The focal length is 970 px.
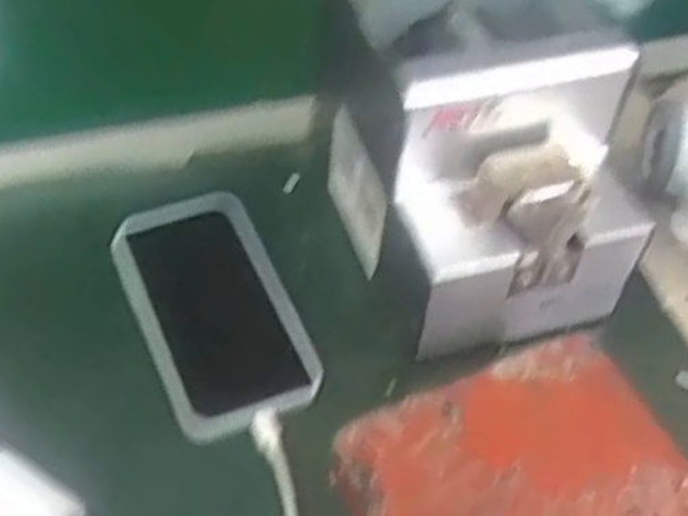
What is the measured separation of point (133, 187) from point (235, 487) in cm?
19.9

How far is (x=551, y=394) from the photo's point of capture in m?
0.47

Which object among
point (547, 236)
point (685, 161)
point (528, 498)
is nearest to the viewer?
point (528, 498)

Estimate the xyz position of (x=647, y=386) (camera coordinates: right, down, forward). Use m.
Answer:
(0.164, 0.070, 0.525)

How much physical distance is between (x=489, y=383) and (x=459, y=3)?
7.99 inches

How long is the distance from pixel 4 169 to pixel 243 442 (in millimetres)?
250

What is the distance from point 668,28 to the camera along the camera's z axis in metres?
1.72

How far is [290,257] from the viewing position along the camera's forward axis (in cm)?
55.8

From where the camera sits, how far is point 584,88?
1.585ft

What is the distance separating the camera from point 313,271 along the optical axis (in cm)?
55.3

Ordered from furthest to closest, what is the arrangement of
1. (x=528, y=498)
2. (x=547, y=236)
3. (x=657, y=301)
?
1. (x=657, y=301)
2. (x=547, y=236)
3. (x=528, y=498)

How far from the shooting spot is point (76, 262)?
0.54 meters

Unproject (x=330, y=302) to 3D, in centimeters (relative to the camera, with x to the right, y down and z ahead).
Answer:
(-0.8, 2.5, 54.3)

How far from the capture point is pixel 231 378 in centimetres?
50.0

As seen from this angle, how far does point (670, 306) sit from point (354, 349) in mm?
187

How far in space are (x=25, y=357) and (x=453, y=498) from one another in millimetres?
236

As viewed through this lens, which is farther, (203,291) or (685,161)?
(685,161)

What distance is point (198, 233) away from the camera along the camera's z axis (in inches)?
22.02

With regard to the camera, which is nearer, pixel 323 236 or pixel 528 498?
pixel 528 498

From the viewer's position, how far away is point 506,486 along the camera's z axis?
436mm

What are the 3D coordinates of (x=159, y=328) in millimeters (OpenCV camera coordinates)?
(-98, 38, 519)

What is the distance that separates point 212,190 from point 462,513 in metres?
0.25

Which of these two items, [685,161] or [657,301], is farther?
[685,161]
